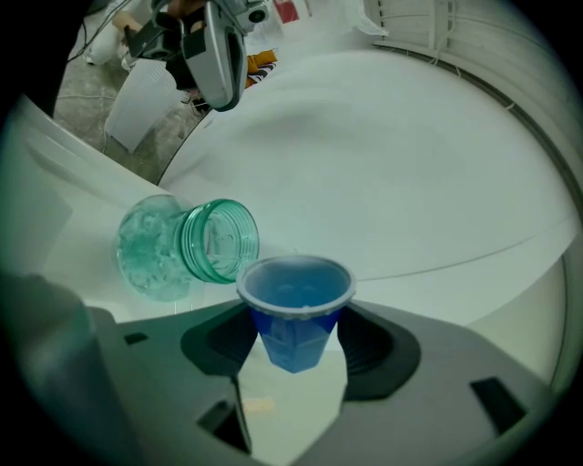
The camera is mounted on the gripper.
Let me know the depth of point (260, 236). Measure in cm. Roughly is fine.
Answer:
25 cm
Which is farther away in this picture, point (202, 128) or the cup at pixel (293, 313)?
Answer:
Point (202, 128)
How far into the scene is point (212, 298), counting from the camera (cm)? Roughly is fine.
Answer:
23 cm
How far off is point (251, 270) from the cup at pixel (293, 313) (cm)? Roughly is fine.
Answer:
5 cm
